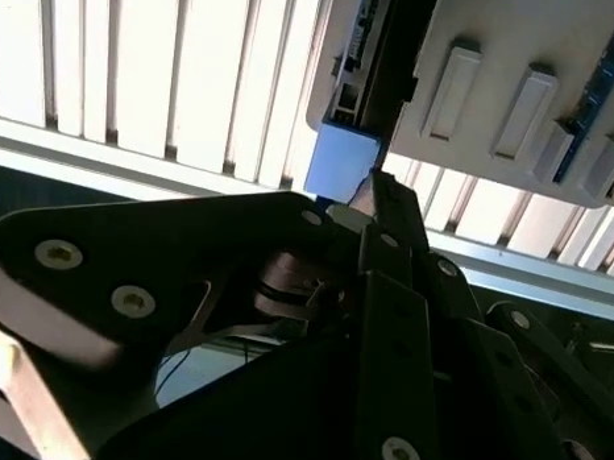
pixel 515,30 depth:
28.3 cm
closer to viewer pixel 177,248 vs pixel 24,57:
Pixel 177,248
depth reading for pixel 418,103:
31.0 cm
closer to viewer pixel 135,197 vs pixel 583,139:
Pixel 583,139
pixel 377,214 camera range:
14.1 cm
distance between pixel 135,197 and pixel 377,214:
27.9 cm
